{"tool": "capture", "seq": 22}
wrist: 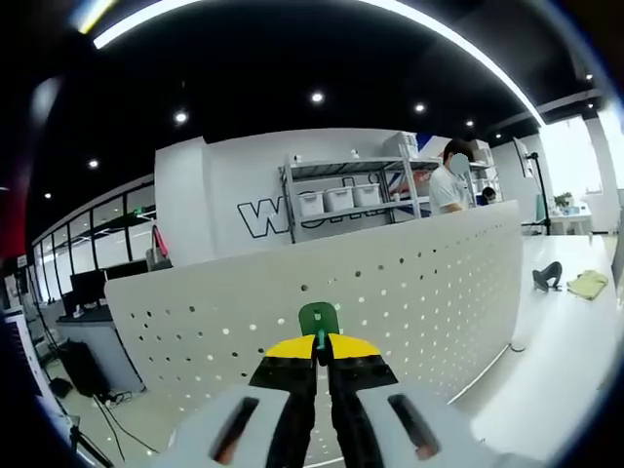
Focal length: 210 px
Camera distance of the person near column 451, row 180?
127.1 cm
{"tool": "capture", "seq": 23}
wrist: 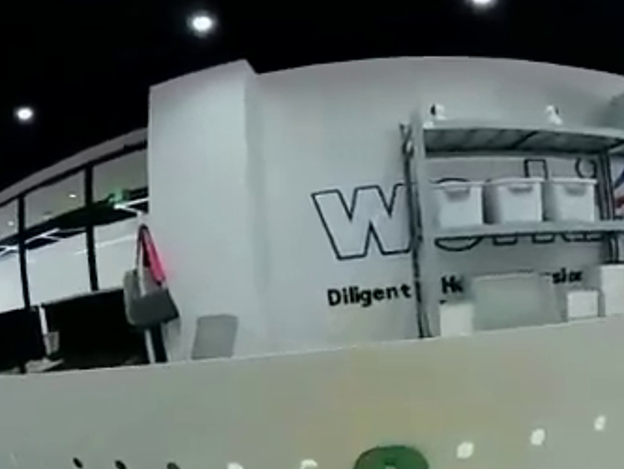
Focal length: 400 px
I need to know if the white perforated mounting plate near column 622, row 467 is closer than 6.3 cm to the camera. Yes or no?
no
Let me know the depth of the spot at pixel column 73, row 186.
339.8 cm
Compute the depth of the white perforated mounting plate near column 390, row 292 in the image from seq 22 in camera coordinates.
19.6 cm
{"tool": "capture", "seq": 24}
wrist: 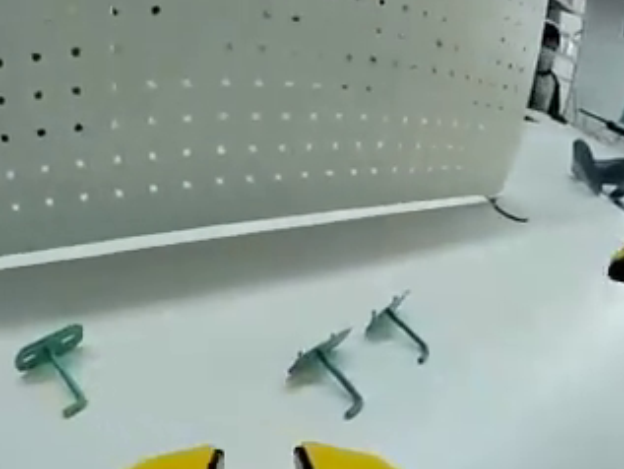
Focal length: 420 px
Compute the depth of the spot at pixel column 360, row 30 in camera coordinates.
30.7 cm
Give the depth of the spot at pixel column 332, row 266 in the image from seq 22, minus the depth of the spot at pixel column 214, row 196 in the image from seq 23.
-222.5 cm
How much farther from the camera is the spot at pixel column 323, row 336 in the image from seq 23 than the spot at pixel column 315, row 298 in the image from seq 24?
221.7 cm
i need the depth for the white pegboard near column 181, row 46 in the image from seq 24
24.6 cm
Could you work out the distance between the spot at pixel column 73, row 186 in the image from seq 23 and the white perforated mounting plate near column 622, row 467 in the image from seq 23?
417.7 cm
